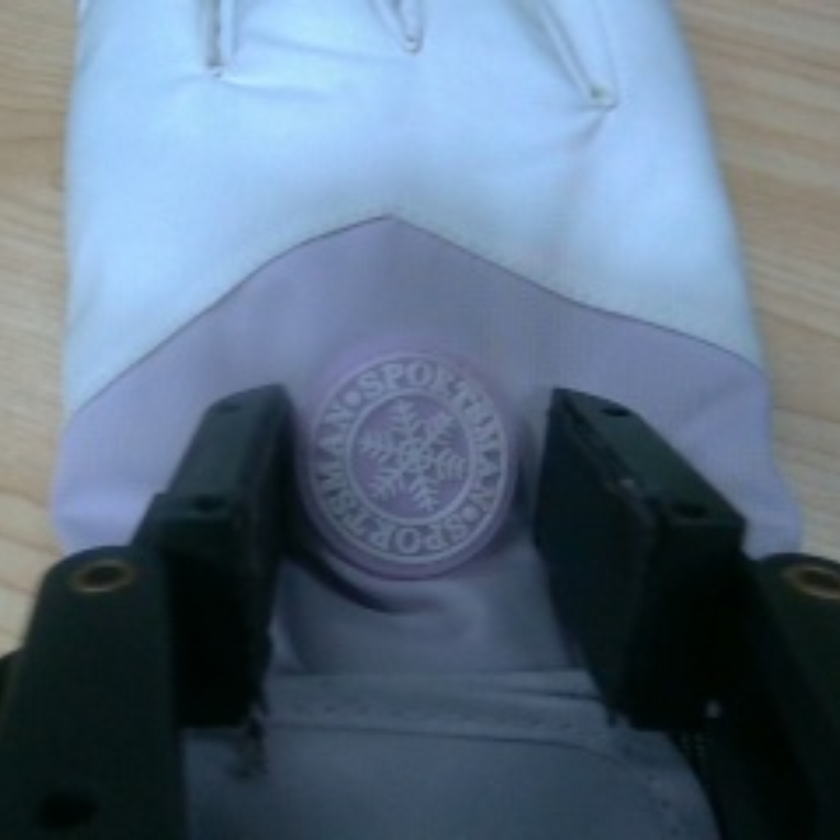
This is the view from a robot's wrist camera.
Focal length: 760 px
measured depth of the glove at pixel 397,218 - 109mm.
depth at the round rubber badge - 96mm.
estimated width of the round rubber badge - 26mm.
